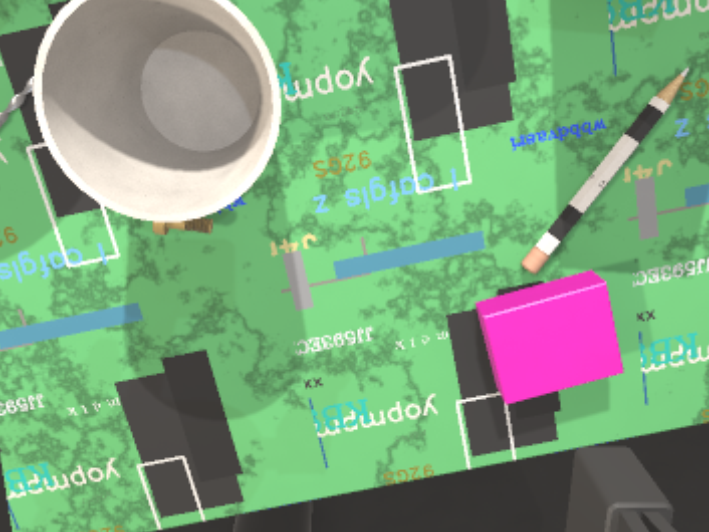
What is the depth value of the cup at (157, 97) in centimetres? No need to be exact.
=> About 31 cm.
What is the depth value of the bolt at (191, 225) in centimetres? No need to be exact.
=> About 32 cm.
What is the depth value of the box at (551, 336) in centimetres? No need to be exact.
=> About 33 cm.
